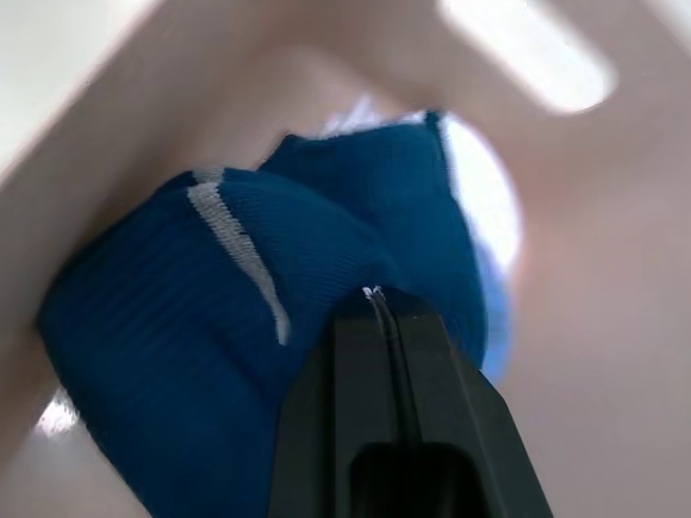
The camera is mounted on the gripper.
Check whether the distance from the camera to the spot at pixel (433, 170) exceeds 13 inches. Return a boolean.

false

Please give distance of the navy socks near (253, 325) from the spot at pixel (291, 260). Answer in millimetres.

approximately 17 millimetres

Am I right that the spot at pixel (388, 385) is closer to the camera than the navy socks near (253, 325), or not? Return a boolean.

true

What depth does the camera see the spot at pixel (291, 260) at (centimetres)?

approximately 10.0 centimetres

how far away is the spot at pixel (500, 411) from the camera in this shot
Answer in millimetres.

approximately 64 millimetres

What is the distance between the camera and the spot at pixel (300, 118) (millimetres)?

approximately 169 millimetres

